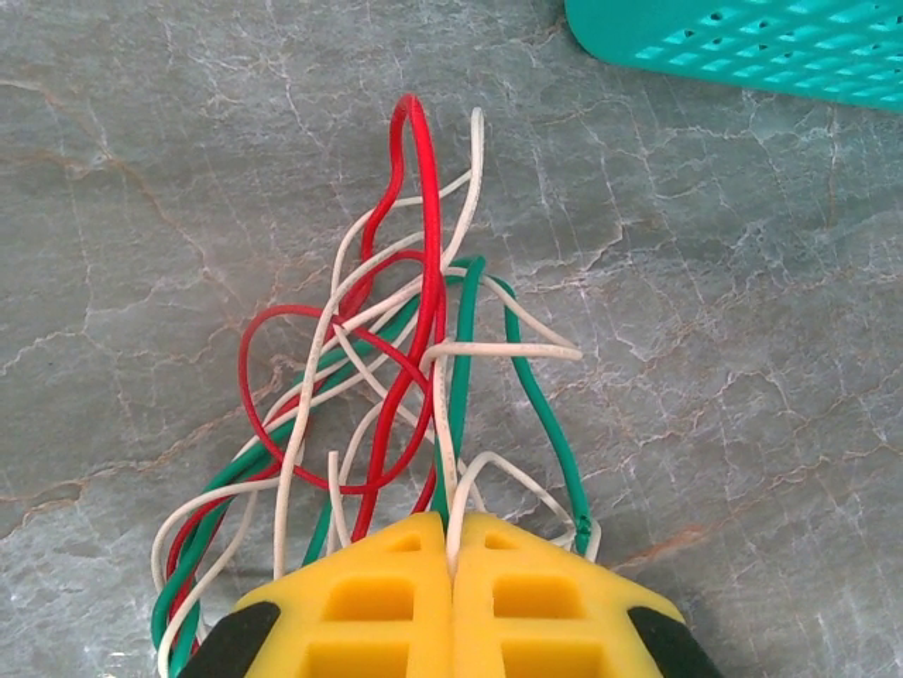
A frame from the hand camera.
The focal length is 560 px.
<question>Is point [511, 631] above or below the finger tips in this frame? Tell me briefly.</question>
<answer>Point [511, 631] appears below the finger tips in the frame.</answer>
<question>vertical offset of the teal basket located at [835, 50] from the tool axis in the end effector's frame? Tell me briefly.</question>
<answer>You'd move 7.7 cm up.</answer>
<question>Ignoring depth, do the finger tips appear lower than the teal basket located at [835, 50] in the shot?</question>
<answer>Yes.</answer>
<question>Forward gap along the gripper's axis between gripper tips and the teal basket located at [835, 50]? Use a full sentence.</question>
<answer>For the fingertips to be even with the teal basket located at [835, 50], the arm must advance 8.0 cm.</answer>
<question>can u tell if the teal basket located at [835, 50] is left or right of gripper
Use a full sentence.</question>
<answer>To center on the teal basket located at [835, 50], the arm must translate right.</answer>
